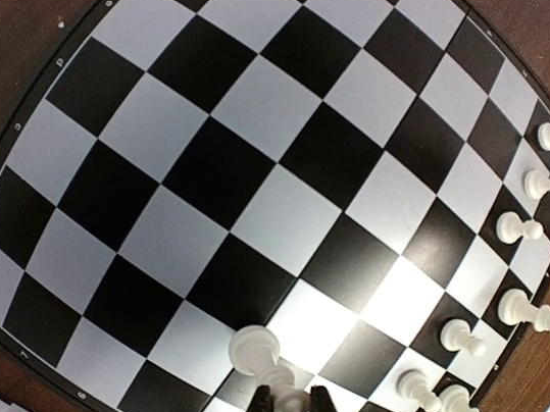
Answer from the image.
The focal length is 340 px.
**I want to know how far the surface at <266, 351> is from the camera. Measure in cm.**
11.3 cm

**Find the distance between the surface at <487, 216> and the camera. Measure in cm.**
14.6 cm

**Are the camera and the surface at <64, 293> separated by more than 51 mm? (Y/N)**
Y

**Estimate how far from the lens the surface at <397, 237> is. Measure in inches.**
5.4 in

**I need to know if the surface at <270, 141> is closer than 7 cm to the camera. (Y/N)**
N

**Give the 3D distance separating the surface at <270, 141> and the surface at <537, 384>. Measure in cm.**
25.7 cm

